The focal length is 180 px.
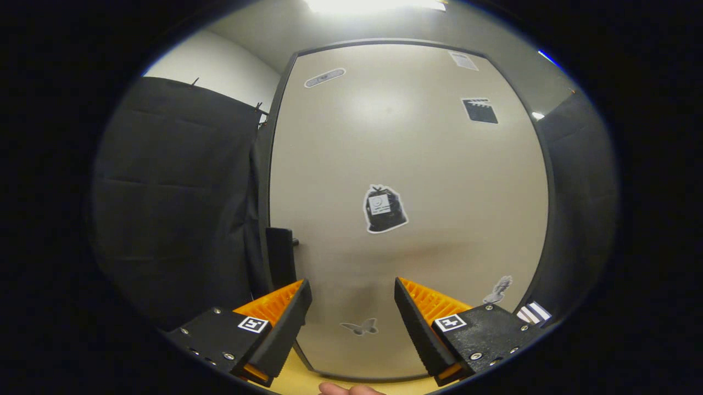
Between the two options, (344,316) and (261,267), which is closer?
(344,316)

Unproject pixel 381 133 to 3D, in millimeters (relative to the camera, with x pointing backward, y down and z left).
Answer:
(-168, -81, -30)

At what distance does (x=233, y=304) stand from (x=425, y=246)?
95.0 cm

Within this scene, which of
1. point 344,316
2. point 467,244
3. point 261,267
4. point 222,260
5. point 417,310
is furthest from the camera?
point 261,267

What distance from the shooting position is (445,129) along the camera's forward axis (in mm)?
150

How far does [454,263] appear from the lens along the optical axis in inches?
5.89

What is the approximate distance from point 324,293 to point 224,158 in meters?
0.952

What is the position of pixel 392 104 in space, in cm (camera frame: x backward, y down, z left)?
(-16.4, -12.2, -4.4)

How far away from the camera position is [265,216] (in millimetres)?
196

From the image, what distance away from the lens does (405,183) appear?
163mm

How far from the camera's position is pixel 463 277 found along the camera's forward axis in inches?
5.75

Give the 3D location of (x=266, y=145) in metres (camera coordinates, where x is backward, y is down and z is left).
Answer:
(-0.200, -0.083, 0.112)

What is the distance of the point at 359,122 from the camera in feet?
0.567

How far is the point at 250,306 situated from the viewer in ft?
0.270

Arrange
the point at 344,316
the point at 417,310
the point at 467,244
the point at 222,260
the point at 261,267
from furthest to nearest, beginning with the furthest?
the point at 261,267
the point at 222,260
the point at 344,316
the point at 467,244
the point at 417,310

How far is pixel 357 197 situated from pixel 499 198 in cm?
15.4

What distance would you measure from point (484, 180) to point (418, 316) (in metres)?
0.153

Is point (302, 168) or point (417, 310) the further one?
point (302, 168)

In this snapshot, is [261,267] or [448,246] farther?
[261,267]

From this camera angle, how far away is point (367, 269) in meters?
0.173

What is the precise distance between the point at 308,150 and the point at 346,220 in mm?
98

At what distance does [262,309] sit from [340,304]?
123 millimetres

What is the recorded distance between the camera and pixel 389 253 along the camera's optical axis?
0.167 metres
